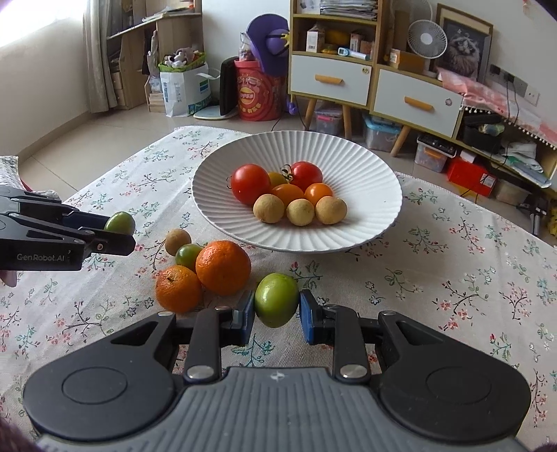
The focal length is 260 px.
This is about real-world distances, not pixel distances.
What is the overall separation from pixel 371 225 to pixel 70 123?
7.837 feet

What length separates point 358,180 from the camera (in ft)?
0.879

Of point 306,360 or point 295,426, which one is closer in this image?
point 295,426

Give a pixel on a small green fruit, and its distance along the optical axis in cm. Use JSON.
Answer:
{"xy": [187, 254], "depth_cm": 20.2}

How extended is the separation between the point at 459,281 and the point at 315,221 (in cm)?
15.8

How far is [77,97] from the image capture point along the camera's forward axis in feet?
4.727

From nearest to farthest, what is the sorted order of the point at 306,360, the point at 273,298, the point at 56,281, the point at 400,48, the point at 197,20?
the point at 273,298 < the point at 306,360 < the point at 56,281 < the point at 400,48 < the point at 197,20

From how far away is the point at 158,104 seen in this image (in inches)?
57.55

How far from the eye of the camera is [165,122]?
135.9 cm

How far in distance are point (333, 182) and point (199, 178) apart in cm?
14.4

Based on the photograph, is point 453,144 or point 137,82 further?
point 137,82

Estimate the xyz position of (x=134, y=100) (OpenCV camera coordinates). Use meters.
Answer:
(-1.156, -1.113, 1.673)

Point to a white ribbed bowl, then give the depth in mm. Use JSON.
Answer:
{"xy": [368, 167], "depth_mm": 271}

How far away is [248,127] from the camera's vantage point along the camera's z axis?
47.95 inches

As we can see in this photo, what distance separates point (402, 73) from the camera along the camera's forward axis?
761mm

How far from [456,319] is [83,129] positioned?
231.3 centimetres

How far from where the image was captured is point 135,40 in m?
1.373

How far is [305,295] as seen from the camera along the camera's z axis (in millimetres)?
118

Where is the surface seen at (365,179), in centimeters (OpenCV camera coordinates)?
(9.6, -6.1, 26.4)
